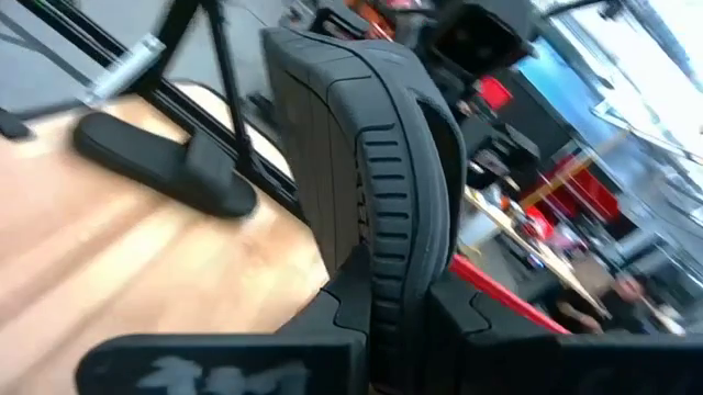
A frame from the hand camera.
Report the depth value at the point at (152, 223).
46.6 centimeters.
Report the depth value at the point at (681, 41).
372.2 centimeters.
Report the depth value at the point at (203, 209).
53.2 centimeters.
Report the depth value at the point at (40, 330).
31.2 centimeters.
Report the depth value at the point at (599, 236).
417.6 centimeters.
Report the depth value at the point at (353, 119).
9.1 centimeters.
